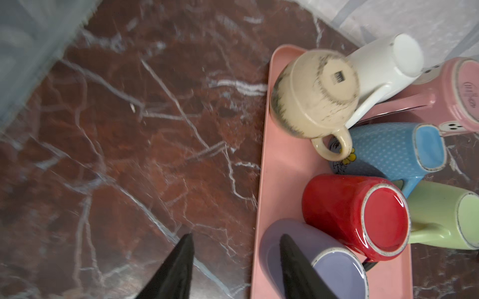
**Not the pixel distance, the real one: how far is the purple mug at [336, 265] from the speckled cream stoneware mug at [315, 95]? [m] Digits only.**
0.158

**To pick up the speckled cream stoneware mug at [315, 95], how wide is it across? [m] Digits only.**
0.096

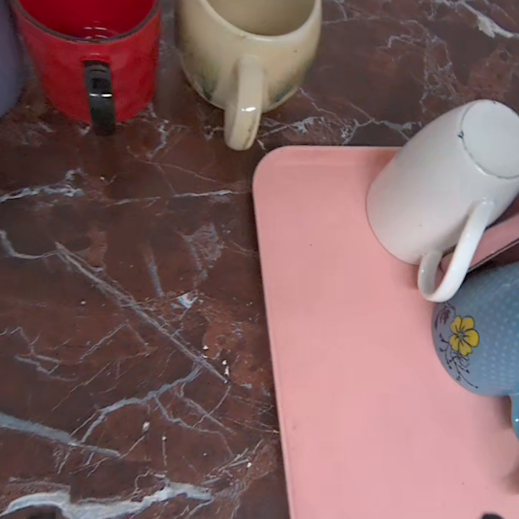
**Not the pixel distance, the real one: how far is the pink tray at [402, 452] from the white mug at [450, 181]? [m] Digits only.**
0.170

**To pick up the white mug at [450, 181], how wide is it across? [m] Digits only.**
0.076

